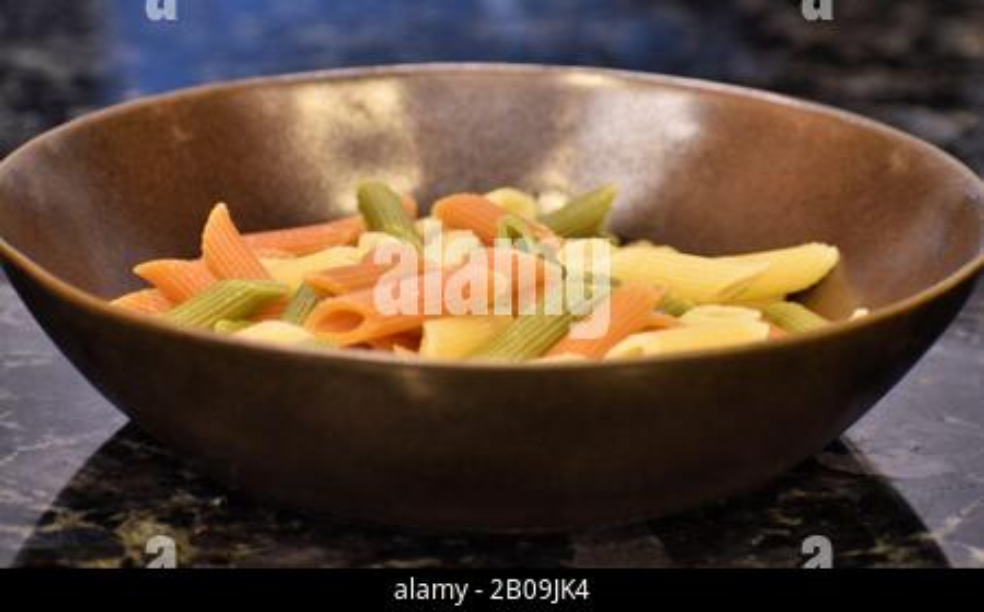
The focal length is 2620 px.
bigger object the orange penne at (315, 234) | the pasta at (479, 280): The pasta
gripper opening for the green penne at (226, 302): 1.0 cm
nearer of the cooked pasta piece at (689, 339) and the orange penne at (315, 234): The cooked pasta piece
